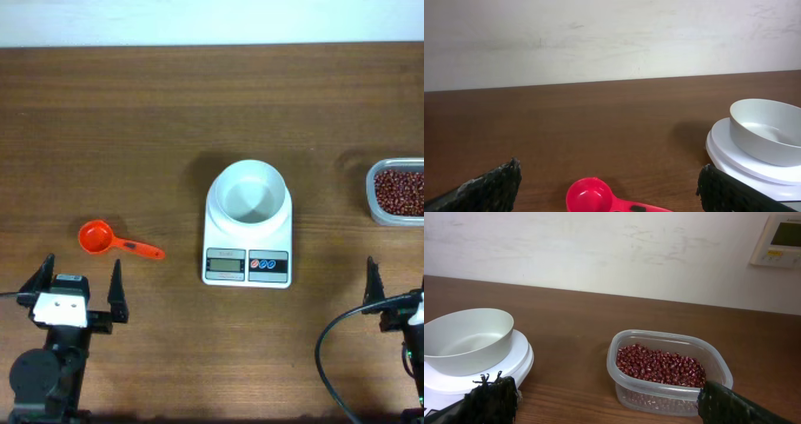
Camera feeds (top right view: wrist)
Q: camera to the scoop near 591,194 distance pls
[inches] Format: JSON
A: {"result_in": 10.1}
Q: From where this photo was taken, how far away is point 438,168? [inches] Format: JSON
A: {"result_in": 12.7}
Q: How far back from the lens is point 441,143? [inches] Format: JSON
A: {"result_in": 14.9}
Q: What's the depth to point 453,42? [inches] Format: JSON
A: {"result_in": 21.1}
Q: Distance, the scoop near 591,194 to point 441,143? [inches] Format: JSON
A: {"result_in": 13.4}
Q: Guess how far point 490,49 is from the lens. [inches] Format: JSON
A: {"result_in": 21.8}
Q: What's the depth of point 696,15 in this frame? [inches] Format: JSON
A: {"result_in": 21.6}
